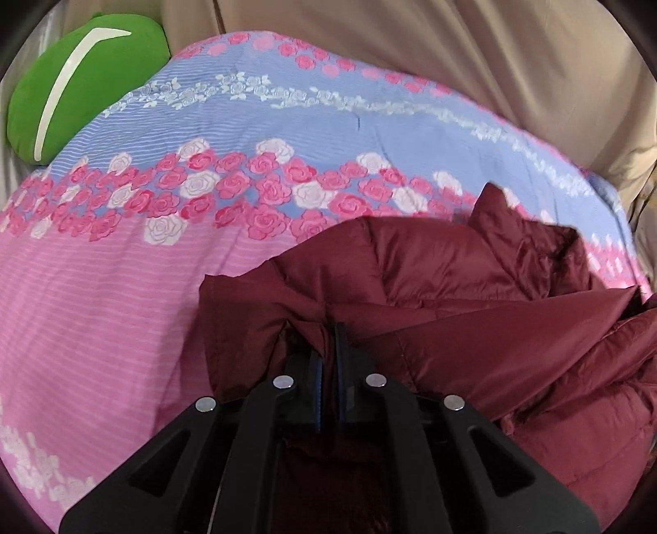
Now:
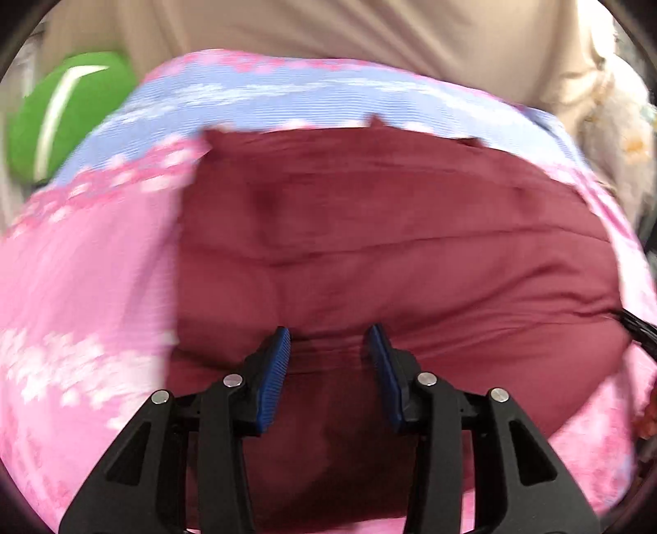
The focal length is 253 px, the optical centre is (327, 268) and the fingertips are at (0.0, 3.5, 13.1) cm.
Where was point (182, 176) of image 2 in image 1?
[201, 219]
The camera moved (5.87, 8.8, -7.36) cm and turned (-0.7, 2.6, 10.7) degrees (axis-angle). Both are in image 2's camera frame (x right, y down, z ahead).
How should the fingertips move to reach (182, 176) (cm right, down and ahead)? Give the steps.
In image 1: (201, 219)
Lens distortion: too large to triangulate
Depth: about 22.5 cm
Right of the camera: about -15.4 cm
Down from the camera: about -9.8 cm
From the fingertips = (right, down, depth) - fingertips = (-15.4, -9.8, 22.5) - (0.0, 3.5, 13.1) = (-15.4, -13.3, 9.4) cm
Between the fingers? no
